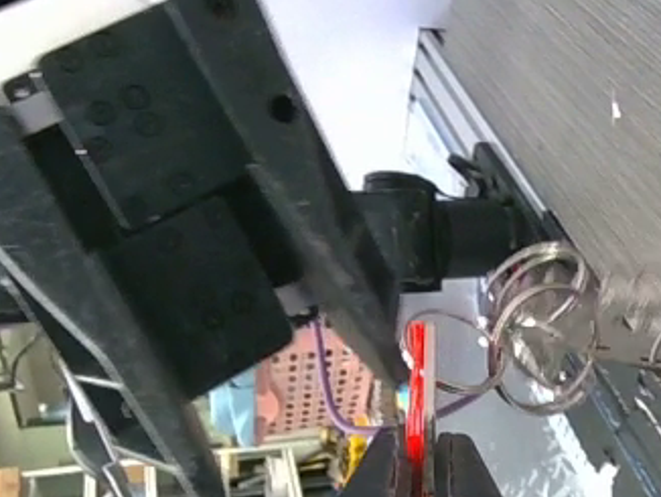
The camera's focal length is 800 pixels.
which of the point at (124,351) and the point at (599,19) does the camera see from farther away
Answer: I'd go with the point at (599,19).
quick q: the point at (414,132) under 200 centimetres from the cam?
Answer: yes
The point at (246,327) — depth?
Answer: Depth: 23.6 centimetres.
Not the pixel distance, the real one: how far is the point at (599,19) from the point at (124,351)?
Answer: It's about 42.4 centimetres.
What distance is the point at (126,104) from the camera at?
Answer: 22.7 centimetres, roughly.
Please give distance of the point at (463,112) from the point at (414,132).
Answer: About 14.9 centimetres.
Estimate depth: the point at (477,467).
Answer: Around 11.4 centimetres.
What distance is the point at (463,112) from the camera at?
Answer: 74.9 centimetres or so.
